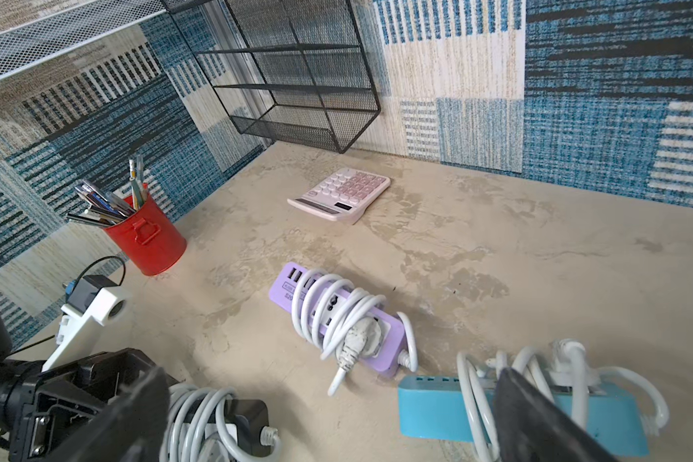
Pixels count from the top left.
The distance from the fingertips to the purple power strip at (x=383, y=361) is 9.7 in.
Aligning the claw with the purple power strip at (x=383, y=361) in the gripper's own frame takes 1.8 in right and 7.1 in down.
